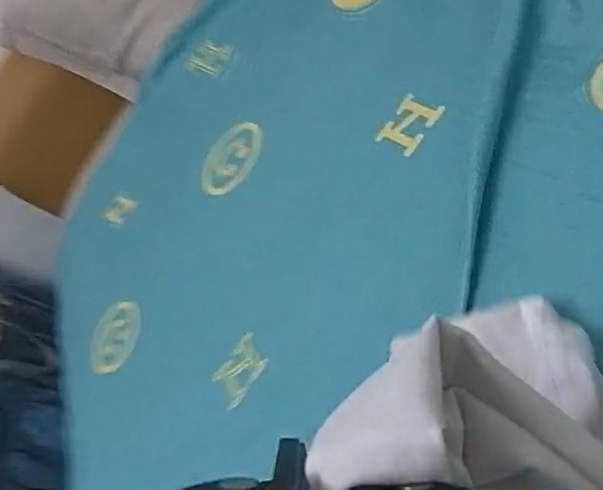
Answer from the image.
Can you tell me which is farther away, the spot at column 48, row 32 or the spot at column 229, row 307? Tell me briefly. Probably the spot at column 48, row 32.
Along the viewing direction, how far away is the spot at column 54, row 78? Tell me briefly. Around 93.7 centimeters.
Quick one: the spot at column 35, row 287 or the spot at column 384, row 237, which is farther out from the camera? Answer in a sentence. My answer is the spot at column 35, row 287.
What depth would a depth sensor at the camera report for the spot at column 373, row 271? Answer in a sentence. It's roughly 39.6 centimeters from the lens.
